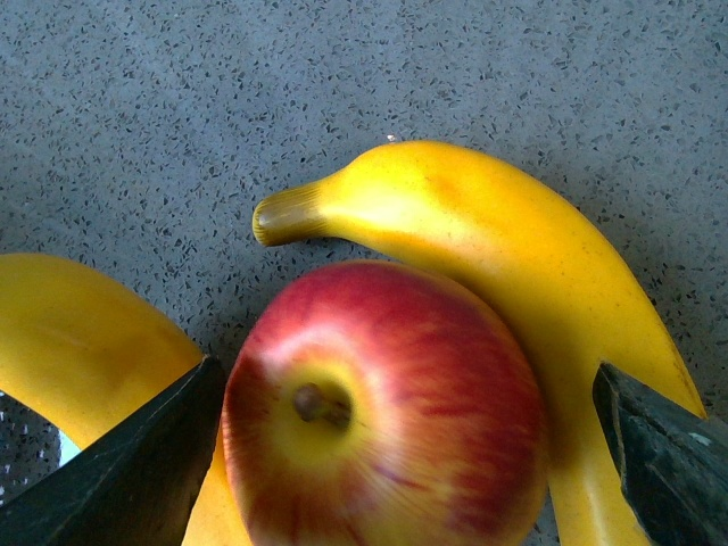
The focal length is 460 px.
Is the banana near (444, 207) further left than the gripper is? (yes/no)
Answer: no
sideways move needed to align with the apple near (385, 412) in m?
Answer: 0.005m to the left, approximately.
find the forward offset of the banana near (444, 207) from the fingertips along the tool axis
In m, please.
Answer: About 0.042m along the axis.
To aim straight at the banana near (444, 207), how far up or down in the gripper's own frame should the gripper travel in m?
Answer: Jog 0.023m up.
